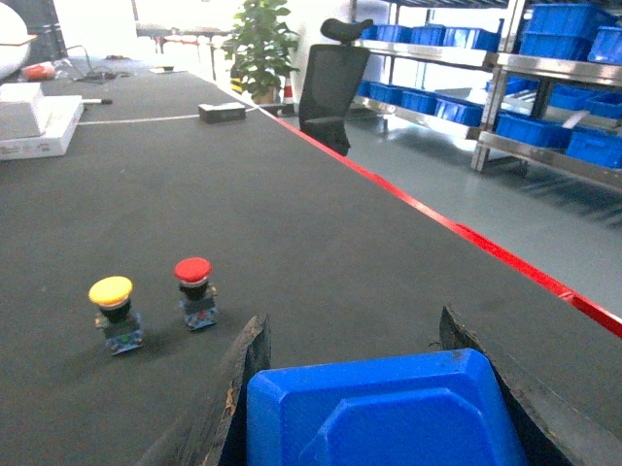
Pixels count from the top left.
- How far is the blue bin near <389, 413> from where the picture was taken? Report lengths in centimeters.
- The camera is 6.1 centimeters from the blue bin near <389, 413>.
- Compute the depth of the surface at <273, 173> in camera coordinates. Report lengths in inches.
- 35.6 inches or so.
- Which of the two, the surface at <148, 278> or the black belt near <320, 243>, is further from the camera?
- the black belt near <320, 243>
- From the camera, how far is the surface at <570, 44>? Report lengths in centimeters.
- 237.4 centimeters.
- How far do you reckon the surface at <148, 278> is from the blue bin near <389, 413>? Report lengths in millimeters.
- approx 531 millimeters
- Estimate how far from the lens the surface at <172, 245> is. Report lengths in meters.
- I'd say 0.616 meters.
